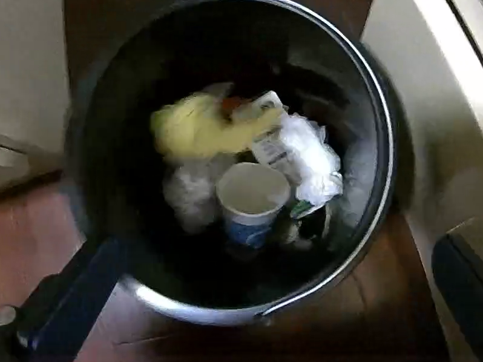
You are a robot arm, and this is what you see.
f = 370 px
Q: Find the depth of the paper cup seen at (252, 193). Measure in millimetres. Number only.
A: 352
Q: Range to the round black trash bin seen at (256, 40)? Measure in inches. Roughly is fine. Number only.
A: 13
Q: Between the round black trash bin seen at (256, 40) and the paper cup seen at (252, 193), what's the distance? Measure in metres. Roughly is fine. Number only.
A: 0.14
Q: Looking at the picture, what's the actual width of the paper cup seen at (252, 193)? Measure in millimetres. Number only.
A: 65
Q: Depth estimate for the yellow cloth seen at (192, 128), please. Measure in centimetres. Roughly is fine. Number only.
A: 34
